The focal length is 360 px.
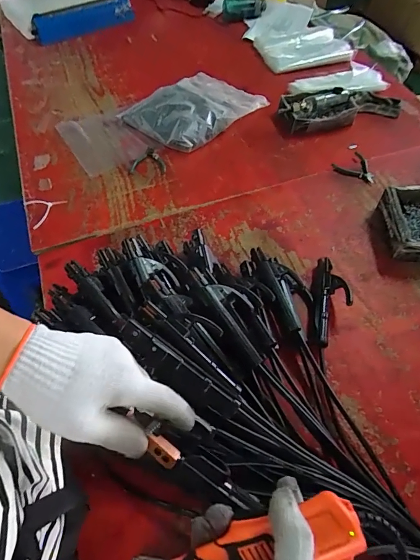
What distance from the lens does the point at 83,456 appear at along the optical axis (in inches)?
22.55

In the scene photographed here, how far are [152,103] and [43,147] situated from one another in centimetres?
33.9

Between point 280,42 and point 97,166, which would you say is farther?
point 280,42

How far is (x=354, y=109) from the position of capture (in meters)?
1.041

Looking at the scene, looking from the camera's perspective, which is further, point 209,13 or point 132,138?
point 209,13

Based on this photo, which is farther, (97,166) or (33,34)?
(33,34)

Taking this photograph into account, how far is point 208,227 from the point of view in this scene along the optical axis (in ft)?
2.797

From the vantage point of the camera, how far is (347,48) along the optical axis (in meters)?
1.262

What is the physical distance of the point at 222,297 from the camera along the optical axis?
0.624m

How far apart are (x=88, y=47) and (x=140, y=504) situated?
1.514m

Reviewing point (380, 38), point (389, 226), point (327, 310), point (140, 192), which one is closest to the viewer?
point (327, 310)

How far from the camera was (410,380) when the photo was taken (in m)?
0.638

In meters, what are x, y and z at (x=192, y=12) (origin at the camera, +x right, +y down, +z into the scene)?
(-0.073, -1.142, 1.537)

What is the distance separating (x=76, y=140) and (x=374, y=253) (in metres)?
0.864

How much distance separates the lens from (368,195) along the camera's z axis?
885 millimetres

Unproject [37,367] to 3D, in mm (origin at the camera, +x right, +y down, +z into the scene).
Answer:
(-136, 69, 283)

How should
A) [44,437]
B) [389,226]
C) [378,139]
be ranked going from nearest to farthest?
[44,437], [389,226], [378,139]

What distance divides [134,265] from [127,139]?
578mm

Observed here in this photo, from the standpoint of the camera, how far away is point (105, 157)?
100.4 centimetres

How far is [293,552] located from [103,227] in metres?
0.765

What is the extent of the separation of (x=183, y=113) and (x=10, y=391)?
0.931m

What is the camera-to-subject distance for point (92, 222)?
0.893 m

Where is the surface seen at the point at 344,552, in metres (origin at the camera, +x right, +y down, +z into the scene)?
(0.104, 0.211, 0.278)
